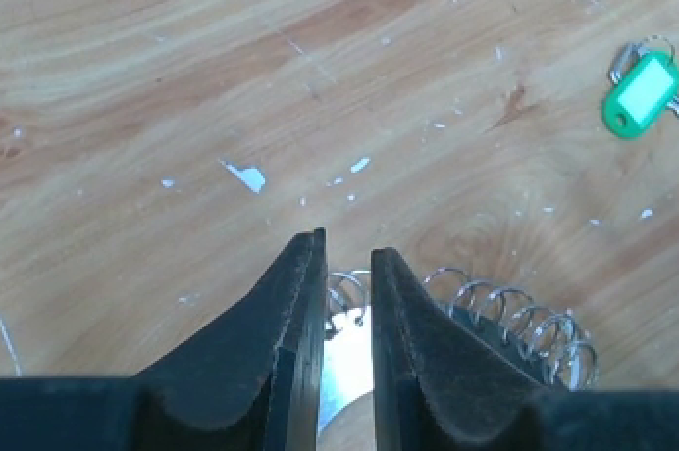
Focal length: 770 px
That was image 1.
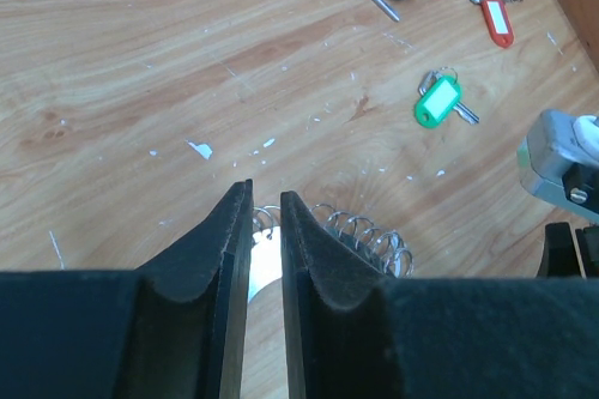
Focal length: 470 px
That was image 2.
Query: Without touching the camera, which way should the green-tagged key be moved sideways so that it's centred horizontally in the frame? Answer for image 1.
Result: Left.
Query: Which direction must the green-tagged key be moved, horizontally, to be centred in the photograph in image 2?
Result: Left.
